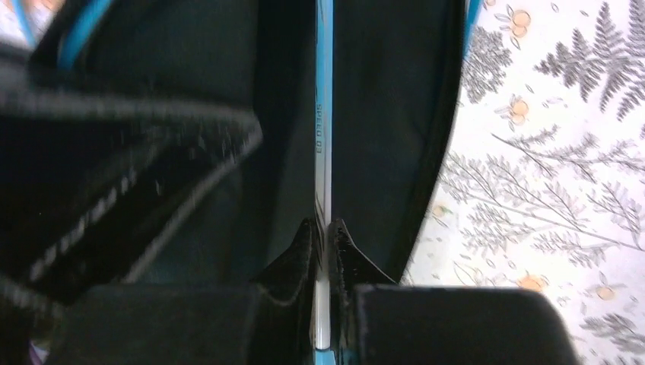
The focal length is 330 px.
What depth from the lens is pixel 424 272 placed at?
0.879ft

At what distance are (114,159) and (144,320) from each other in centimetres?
6.7

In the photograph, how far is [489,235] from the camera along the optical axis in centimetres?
25.1

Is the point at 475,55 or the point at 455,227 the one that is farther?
the point at 455,227

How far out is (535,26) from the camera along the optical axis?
22.2 cm

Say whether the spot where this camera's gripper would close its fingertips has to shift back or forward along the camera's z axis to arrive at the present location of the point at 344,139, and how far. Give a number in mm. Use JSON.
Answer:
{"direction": "forward", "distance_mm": 102}

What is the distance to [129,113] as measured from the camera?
0.271ft

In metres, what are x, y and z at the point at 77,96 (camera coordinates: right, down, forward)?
(-0.055, -0.020, 0.073)

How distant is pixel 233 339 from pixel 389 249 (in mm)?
246

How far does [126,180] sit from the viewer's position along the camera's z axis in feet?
0.293

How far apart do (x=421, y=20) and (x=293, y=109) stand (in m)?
0.113

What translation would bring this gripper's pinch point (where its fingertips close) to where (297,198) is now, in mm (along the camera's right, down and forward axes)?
(-22, -9, 123)

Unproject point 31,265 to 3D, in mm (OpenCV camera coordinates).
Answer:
(-69, 19, 76)

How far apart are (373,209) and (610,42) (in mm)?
193

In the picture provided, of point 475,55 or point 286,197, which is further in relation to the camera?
point 286,197

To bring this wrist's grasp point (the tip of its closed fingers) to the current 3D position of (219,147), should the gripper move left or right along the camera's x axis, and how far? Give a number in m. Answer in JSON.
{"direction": "left", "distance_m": 0.035}

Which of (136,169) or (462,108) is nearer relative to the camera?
(136,169)

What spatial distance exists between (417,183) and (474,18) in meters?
0.124

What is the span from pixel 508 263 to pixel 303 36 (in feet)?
0.761

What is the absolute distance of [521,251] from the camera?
247 millimetres

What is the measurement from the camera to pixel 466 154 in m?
0.246

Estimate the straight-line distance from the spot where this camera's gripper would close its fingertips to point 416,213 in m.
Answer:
0.132

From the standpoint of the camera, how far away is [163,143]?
9.4 cm

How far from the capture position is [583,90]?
0.222m

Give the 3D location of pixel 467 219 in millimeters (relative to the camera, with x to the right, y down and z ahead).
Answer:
(109, 26, 253)
